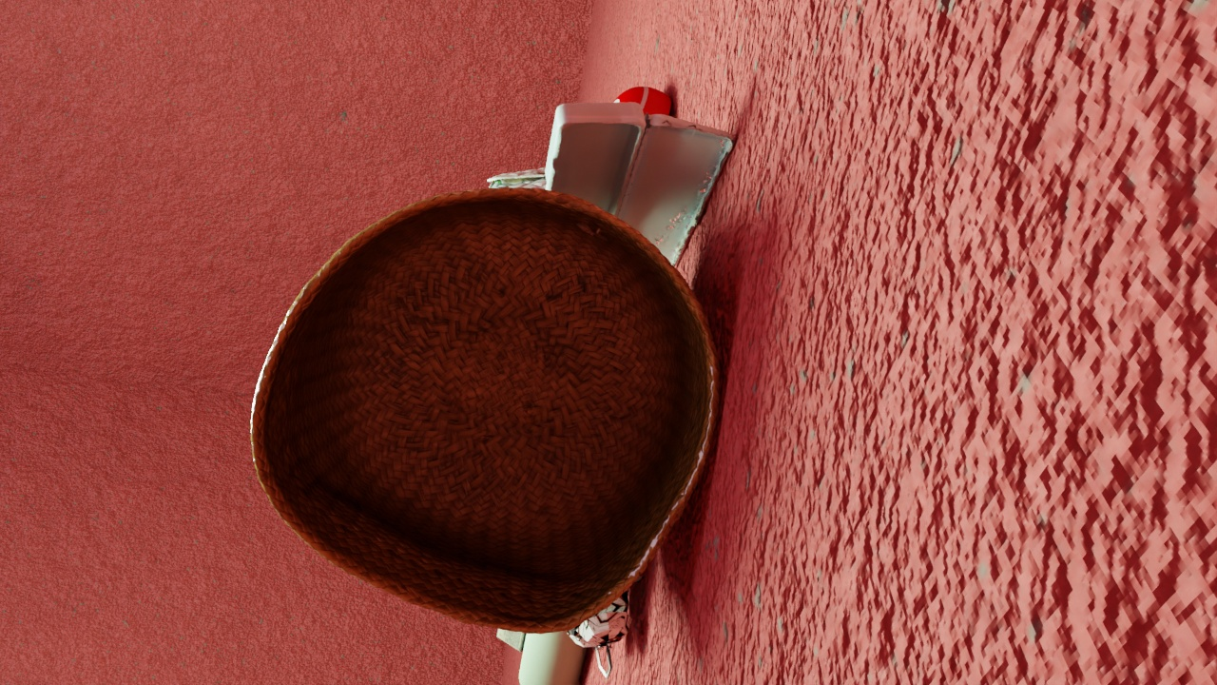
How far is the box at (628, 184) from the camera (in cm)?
71.2
